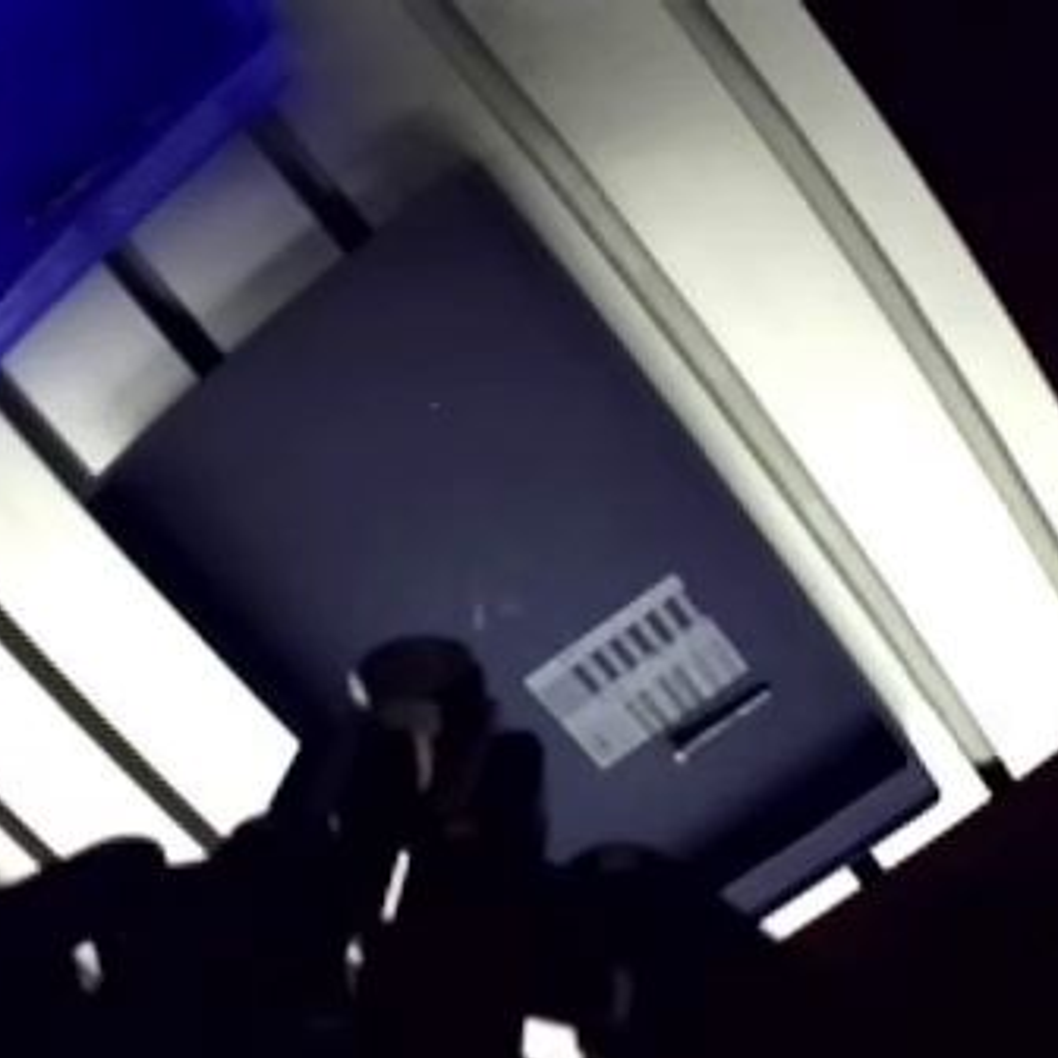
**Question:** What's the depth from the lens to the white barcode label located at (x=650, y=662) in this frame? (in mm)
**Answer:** 328 millimetres.

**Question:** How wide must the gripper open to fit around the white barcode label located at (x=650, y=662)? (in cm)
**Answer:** 5.0 centimetres.

